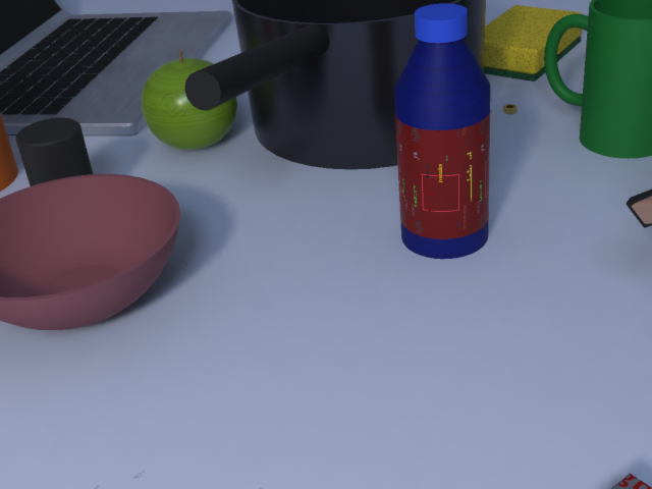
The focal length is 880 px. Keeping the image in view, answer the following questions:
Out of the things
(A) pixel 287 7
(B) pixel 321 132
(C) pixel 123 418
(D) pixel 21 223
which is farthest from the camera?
(A) pixel 287 7

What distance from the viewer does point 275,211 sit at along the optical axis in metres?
0.63

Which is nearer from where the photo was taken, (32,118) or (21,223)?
(21,223)

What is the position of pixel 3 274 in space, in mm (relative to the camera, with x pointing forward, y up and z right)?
(559, -19, -206)

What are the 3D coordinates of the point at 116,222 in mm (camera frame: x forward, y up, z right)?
(590, 15, -141)

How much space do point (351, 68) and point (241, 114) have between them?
0.18 m

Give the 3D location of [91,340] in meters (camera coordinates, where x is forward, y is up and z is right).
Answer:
(0.517, -0.057, -0.139)

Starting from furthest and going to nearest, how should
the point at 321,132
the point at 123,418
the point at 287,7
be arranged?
1. the point at 287,7
2. the point at 321,132
3. the point at 123,418

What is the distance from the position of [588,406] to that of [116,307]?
0.26 meters

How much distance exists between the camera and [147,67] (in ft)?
2.84

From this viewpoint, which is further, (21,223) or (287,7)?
(287,7)

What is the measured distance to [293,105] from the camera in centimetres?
65.8

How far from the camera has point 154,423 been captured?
0.45m

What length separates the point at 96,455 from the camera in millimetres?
437

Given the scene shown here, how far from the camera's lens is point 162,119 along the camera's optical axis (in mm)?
685

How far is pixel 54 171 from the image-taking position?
60.8 cm

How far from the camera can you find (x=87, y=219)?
1.945ft

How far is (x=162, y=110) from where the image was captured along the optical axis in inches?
26.86

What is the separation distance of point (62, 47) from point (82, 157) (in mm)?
371

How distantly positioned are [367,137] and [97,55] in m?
0.38

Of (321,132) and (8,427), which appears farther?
(321,132)

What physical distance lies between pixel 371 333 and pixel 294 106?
0.23 metres

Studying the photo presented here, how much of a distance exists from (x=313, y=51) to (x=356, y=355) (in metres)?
0.22
